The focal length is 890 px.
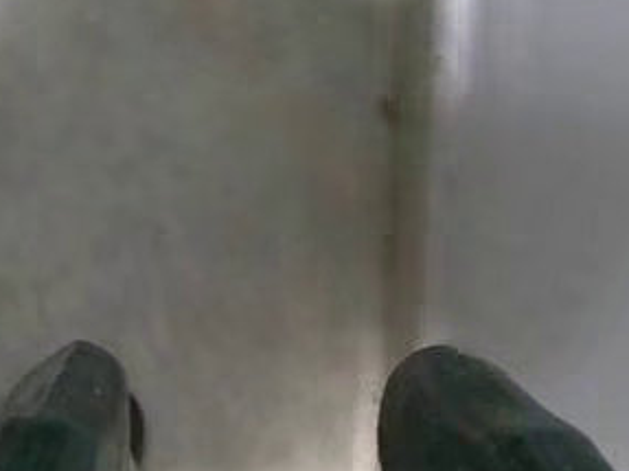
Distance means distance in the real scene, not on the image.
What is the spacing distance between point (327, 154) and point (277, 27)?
0.299 ft

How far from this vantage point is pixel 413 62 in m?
0.60

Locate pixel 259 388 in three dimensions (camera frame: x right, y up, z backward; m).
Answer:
(-0.038, -0.106, -0.608)

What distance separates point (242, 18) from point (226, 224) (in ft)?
0.45

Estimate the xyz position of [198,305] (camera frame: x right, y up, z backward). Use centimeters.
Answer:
(-8.0, -4.8, -60.4)

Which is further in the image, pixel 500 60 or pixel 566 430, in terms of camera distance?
pixel 500 60

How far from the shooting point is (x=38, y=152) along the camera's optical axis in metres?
0.59

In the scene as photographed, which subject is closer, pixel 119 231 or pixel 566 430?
pixel 566 430

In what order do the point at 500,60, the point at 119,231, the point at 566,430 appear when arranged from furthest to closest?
the point at 119,231 → the point at 500,60 → the point at 566,430

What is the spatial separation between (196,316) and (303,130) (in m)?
0.14

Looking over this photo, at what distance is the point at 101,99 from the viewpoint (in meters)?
0.60

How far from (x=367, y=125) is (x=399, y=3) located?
8.3cm

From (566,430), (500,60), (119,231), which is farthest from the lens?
(119,231)

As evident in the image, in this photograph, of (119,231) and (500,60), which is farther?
(119,231)

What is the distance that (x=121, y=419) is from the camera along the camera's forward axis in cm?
8.6

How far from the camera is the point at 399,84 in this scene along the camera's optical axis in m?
0.62

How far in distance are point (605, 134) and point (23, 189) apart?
1.240 ft

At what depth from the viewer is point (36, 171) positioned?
591 millimetres

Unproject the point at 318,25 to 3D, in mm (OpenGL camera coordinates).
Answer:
(0, 139, -620)

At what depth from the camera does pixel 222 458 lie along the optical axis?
1.981ft

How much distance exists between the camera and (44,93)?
0.59m

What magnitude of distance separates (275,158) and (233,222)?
2.01 inches

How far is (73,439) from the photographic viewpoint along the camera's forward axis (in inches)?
2.84
